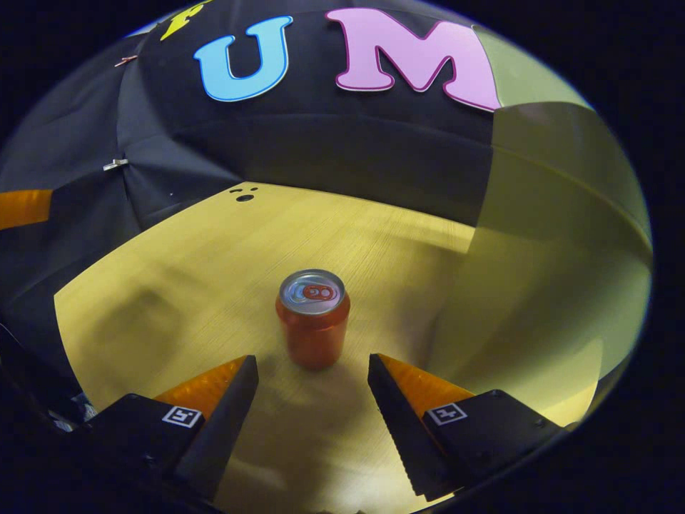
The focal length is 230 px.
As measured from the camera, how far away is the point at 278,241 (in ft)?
1.38

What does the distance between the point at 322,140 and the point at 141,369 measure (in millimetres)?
599

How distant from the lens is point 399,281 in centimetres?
34.5

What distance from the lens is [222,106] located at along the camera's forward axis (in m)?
0.43

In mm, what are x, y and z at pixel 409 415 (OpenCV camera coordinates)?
(32, 75, 73)

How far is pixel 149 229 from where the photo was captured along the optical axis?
0.45 metres

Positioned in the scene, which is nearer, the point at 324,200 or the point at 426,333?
the point at 426,333

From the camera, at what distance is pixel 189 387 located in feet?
0.26

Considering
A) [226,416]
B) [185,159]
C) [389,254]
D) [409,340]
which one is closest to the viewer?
[226,416]

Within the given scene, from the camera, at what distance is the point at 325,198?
585 millimetres

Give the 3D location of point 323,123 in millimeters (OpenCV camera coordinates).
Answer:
(-30, -341, 433)

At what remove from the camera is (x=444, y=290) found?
333 millimetres

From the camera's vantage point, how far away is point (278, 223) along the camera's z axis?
476 millimetres

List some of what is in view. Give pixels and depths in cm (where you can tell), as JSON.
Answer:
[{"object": "pale green bin", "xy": [561, 243]}, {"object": "red pop can", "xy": [312, 319], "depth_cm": 15.8}, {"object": "wooden desktop", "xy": [175, 285], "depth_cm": 30.0}]

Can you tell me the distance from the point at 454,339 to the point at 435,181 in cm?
40.0

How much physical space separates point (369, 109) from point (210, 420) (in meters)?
0.53

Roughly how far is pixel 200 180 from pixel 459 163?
2.619 feet

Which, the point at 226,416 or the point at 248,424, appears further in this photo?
the point at 248,424
